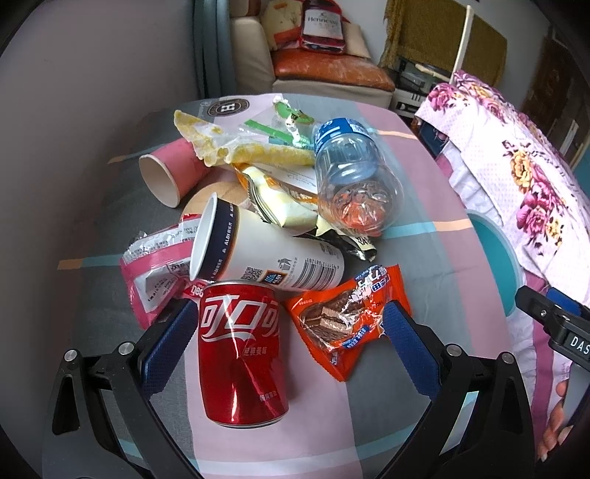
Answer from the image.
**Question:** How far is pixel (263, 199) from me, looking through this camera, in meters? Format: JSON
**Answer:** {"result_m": 0.125}

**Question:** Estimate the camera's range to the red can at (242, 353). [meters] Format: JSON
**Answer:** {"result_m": 0.118}

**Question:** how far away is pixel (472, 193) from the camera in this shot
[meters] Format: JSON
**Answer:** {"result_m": 0.517}

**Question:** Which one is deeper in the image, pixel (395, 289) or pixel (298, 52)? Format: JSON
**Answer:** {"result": "pixel (298, 52)"}

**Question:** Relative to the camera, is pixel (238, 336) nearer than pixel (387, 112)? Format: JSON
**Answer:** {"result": true}

